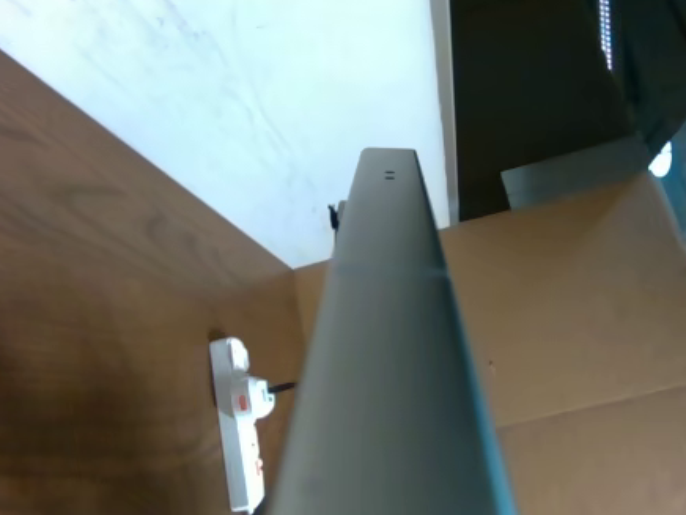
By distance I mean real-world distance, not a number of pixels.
Measured point to point, point column 587, row 437 and point column 8, row 243 are 914 mm apart.
Measured point to point, point column 653, row 331 and point column 598, row 477 are 286 mm apart.
Measured point to point, point column 129, row 252 and point column 298, row 244 are 486 mm apart.
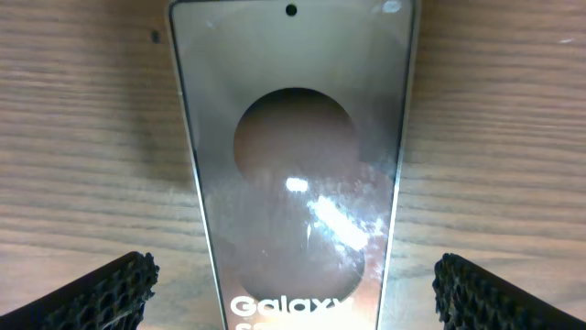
Measured point to point, point column 128, row 16 and point column 105, row 243 are 97 mm apart.
Measured point to point, point column 569, row 27 and point column 198, row 23 are 126 mm apart.
Measured point to point, point column 289, row 123 and point column 478, row 269 are 72 mm apart.
